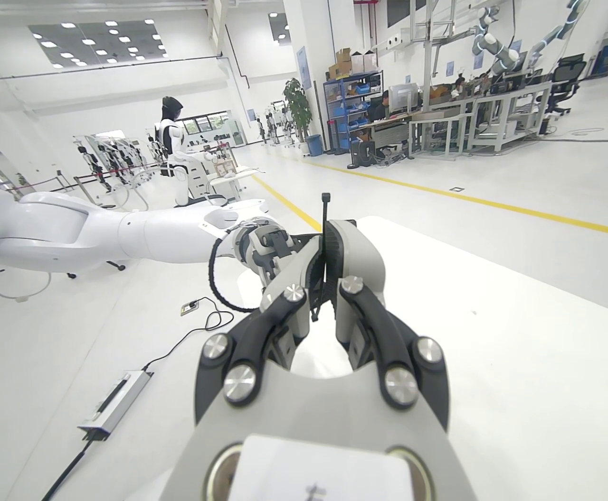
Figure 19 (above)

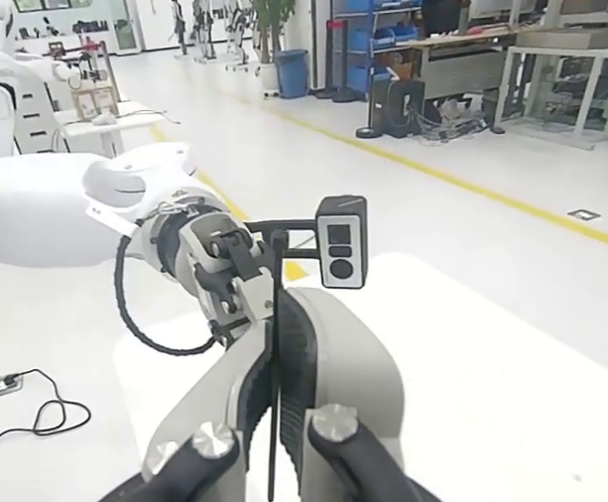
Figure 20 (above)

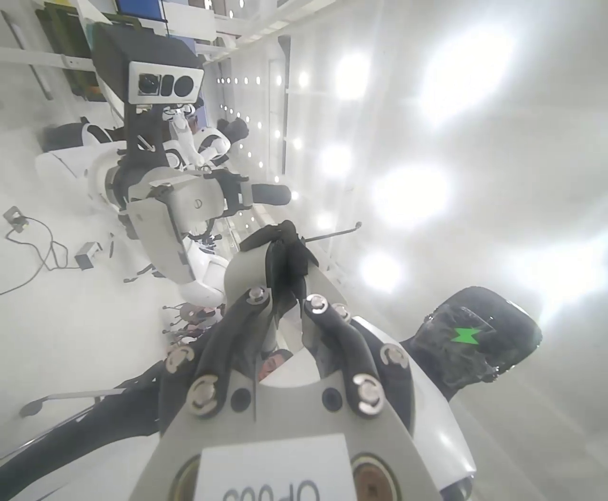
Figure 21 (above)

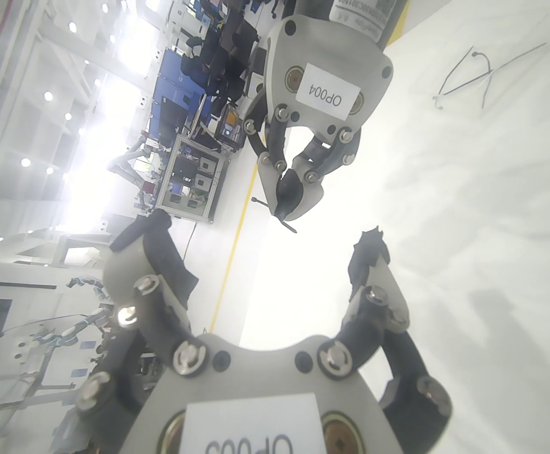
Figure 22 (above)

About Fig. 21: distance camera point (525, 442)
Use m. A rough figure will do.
3.5
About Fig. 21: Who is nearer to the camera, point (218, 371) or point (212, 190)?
point (218, 371)
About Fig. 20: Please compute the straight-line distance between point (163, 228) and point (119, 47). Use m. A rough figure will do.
7.4
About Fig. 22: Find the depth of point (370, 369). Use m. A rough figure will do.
0.3
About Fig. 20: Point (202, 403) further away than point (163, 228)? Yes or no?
No
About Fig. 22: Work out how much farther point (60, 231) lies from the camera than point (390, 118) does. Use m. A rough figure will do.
4.7
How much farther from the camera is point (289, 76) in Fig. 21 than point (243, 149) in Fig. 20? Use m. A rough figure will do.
1.7
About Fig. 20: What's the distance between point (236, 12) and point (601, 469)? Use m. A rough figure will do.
6.9
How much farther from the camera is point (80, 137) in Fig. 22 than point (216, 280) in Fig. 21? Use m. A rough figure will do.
4.9
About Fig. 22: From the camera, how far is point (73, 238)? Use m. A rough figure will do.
4.9
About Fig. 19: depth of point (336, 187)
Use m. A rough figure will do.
3.4
